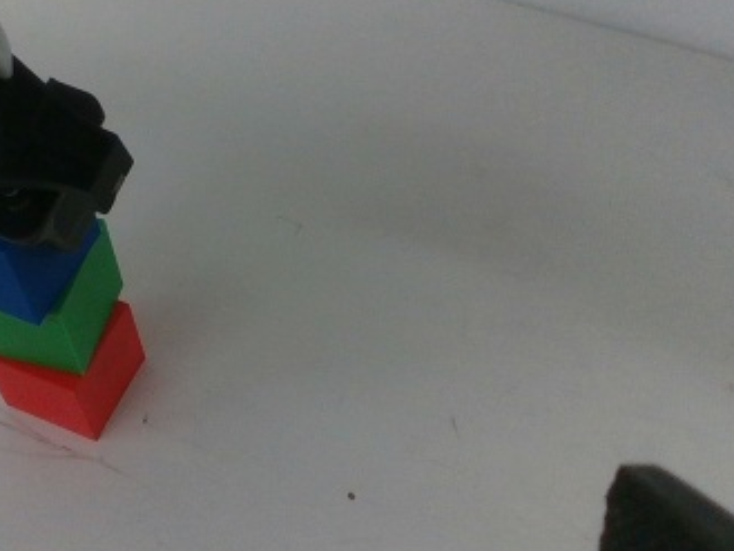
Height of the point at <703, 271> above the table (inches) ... 0.0
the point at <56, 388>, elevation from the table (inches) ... 1.8
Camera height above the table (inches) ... 16.9
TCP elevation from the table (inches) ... 12.3
